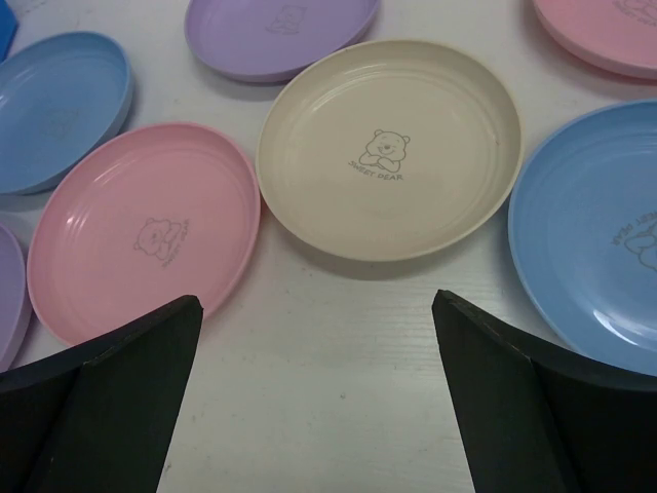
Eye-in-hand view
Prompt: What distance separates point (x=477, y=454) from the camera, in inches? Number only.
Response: 4.2

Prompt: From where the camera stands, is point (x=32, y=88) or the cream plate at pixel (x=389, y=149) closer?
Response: cream plate at pixel (x=389, y=149)

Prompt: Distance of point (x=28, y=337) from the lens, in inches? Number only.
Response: 12.8

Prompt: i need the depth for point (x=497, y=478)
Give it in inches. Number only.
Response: 3.7

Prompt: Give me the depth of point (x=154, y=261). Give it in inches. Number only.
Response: 13.0

